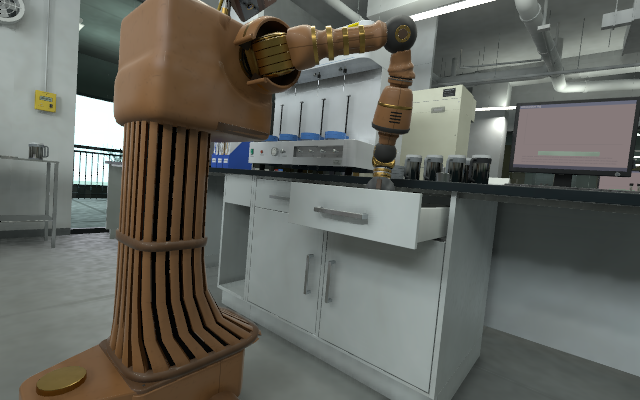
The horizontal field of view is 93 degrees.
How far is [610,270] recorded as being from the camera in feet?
4.148

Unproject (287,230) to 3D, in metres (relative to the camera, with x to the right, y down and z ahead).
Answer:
(-0.160, 0.150, 1.508)

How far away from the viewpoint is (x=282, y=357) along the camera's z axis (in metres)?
1.403

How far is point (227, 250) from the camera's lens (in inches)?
75.34

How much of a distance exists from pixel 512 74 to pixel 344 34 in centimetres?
704.4

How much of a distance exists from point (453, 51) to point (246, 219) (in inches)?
270.98

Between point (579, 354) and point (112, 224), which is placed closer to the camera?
point (579, 354)

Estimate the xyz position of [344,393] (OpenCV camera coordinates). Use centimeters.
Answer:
(9.6, 75.7, 119.7)

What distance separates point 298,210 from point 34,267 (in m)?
2.407

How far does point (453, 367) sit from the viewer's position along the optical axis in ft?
3.911

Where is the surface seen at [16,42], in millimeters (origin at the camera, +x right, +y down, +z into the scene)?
(-2913, -1512, 2938)

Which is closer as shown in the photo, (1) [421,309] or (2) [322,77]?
(1) [421,309]

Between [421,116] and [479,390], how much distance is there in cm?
172.9

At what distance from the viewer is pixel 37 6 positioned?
3022 mm

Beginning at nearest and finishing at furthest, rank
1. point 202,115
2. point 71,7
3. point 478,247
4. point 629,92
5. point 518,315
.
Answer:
point 202,115
point 478,247
point 518,315
point 71,7
point 629,92

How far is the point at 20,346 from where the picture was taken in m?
1.316

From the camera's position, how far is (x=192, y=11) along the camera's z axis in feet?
2.537

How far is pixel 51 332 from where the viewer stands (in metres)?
1.443

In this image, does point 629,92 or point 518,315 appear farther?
point 629,92

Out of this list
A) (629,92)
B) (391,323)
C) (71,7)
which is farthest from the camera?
(629,92)

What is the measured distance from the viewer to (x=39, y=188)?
316.9cm

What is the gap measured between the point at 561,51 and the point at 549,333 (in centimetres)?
676.2

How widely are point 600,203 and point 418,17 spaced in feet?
11.921
